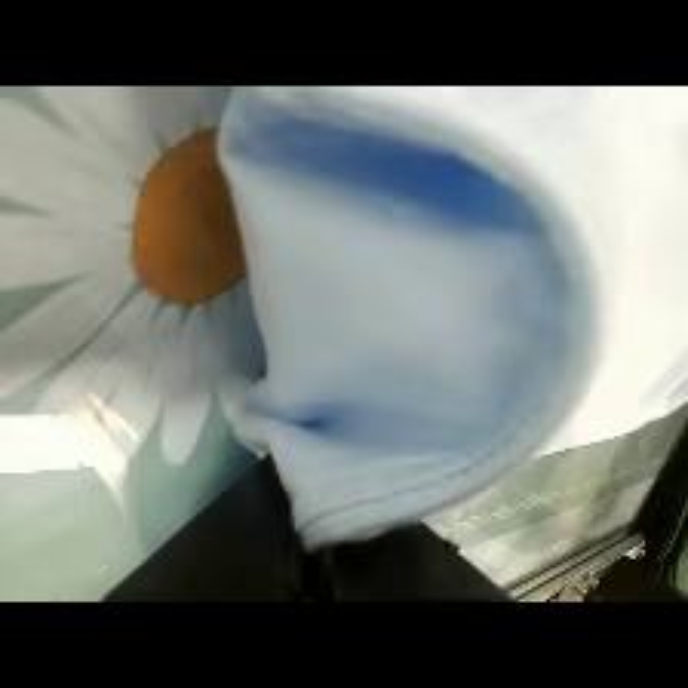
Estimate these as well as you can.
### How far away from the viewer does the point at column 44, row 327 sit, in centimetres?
I'd say 14.5 centimetres.

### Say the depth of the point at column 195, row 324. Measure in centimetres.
Its depth is about 17.2 centimetres.

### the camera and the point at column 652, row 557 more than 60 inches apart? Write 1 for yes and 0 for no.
0

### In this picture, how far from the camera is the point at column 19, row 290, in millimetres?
Close to 137 millimetres.

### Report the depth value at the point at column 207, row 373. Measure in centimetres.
Approximately 18.2 centimetres.

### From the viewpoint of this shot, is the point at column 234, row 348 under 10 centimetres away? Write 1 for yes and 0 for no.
0

